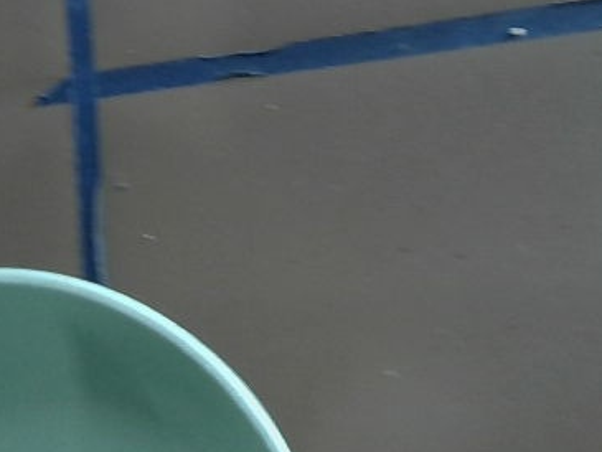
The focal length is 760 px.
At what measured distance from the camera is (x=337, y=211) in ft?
0.85

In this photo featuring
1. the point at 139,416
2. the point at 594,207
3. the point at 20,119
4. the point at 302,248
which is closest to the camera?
the point at 139,416

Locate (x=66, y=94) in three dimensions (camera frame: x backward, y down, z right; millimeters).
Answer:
(-283, -50, -89)

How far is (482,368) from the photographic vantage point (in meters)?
0.25

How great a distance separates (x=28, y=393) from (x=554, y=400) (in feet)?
0.51

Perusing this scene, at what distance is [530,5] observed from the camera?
24.6cm

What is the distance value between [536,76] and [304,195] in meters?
0.08

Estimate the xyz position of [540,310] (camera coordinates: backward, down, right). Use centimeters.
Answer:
(-24.5, 2.6, 7.4)

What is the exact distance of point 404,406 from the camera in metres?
0.25

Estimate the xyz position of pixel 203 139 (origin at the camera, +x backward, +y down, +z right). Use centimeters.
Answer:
(-27.1, -3.1, -3.5)

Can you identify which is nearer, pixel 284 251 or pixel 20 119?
pixel 284 251

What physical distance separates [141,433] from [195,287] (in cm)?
8.0

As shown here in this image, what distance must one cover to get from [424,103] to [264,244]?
0.237 ft

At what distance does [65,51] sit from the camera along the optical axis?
0.931 ft

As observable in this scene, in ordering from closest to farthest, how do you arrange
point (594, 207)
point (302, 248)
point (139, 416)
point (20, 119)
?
point (139, 416) → point (594, 207) → point (302, 248) → point (20, 119)

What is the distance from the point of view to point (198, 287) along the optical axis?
0.27 metres

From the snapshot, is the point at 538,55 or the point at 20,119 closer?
the point at 538,55

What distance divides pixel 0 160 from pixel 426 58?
0.16m

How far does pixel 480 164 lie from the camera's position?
249mm

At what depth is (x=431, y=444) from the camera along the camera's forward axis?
25.1 centimetres

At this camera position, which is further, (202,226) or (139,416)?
(202,226)

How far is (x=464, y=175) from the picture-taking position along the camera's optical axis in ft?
0.82

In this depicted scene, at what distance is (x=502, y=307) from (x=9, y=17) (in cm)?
21.2
